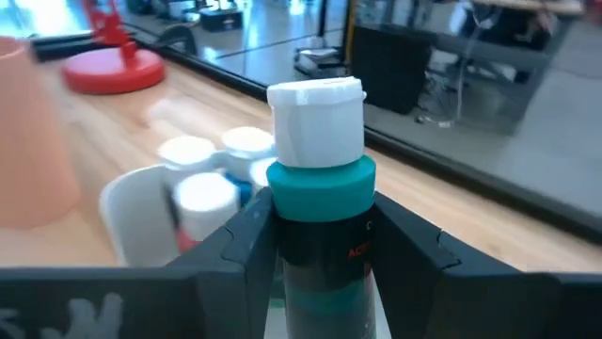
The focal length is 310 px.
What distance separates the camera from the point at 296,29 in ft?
13.40

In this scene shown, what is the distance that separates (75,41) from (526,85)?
2.61 m

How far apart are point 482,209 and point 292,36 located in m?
3.98

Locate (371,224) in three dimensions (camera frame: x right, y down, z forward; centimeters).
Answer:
(2.2, 1.6, 9.3)

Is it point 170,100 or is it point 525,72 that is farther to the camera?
point 525,72

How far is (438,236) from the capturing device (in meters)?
0.07

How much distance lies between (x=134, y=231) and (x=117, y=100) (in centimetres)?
33.3

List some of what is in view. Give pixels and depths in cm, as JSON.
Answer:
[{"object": "teal paint bottle", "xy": [318, 203], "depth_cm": 8.1}]

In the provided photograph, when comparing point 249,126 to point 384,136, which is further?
point 249,126

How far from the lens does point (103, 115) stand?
1.308 ft

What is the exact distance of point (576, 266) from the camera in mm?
245

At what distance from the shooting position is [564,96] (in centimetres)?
282.5

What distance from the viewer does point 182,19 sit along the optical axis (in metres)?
4.19

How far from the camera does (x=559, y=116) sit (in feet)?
8.16

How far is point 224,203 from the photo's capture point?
13.6 cm

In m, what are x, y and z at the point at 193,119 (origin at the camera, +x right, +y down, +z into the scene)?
(-0.140, -0.069, 0.405)

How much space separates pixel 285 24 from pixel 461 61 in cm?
264.9

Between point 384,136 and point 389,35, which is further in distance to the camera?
point 389,35
